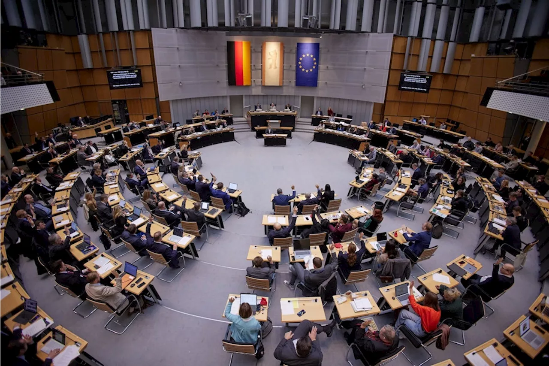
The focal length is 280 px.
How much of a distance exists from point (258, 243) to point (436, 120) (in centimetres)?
1939

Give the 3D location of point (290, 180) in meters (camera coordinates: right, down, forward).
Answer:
(0.75, -0.10, 12.96)

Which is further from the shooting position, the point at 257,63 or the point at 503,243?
the point at 257,63

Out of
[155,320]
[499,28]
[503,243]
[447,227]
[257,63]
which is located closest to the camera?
[155,320]

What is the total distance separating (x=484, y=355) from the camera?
4.67m

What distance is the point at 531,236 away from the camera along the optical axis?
9250mm

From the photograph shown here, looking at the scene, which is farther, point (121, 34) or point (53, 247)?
point (121, 34)

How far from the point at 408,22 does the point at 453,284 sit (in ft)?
63.2

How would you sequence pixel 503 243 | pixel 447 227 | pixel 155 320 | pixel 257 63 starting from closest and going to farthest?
pixel 155 320 → pixel 503 243 → pixel 447 227 → pixel 257 63

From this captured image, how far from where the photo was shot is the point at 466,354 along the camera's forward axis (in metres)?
4.64

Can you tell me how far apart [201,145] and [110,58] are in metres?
9.57

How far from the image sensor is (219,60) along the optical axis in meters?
21.4

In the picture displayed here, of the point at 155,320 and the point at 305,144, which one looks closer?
the point at 155,320

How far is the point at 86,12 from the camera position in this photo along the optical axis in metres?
18.6

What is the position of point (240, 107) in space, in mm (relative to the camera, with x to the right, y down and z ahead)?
(-2917, -6495, 23922)

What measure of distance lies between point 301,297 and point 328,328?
94cm

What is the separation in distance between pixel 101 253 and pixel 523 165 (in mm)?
17091

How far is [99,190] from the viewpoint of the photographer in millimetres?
10727

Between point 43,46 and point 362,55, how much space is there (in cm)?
2065

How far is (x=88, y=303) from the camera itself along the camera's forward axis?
6508mm

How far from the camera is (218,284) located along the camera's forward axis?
23.0 ft

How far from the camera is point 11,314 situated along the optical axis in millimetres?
5469

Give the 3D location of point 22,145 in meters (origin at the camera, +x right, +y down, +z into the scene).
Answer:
(-14.25, -2.13, 15.78)
